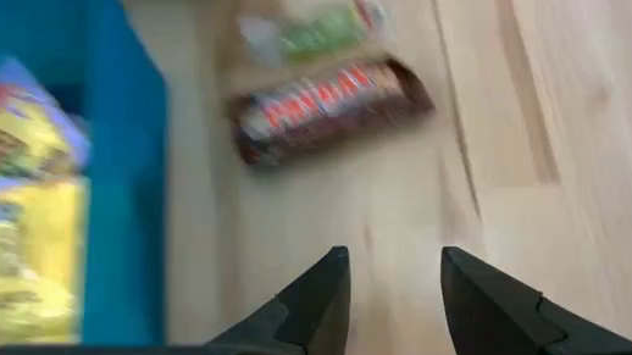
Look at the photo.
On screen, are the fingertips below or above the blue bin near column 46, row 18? below
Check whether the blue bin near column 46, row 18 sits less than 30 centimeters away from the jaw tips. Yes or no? yes
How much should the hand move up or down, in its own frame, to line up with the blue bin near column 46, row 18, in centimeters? 7.0 centimeters up
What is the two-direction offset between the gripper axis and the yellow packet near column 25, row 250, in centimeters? 15.7 centimeters to the left and 2.6 centimeters down
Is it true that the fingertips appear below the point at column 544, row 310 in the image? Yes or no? no
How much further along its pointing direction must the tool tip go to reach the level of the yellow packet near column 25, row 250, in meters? 0.055 meters
